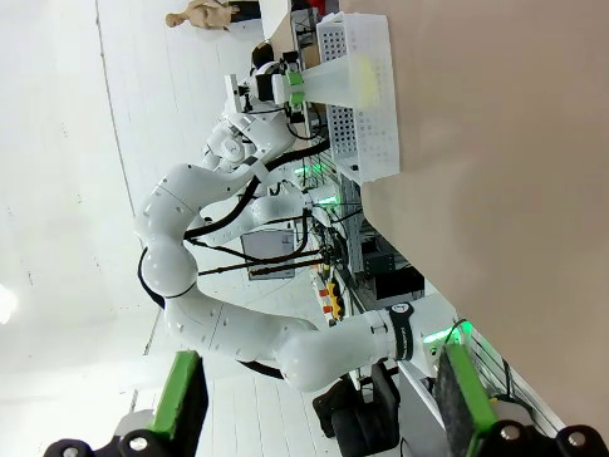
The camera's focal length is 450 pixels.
The scene depth at point column 515, row 152 is 41.8 centimetres.
Measured in 3D, the distance from point column 515, row 152 to point column 15, row 23 is 466.5 centimetres.
Checking point column 529, row 119 against point column 112, row 131, the one with less depth is point column 529, row 119.
Out of point column 20, row 79 and point column 416, row 171, the one further from the camera is point column 20, row 79.
The photo places point column 15, row 23 at a depth of 344.7 centimetres.
The real-world distance between point column 529, row 119 and point column 20, row 79 is approximately 457.9 centimetres.
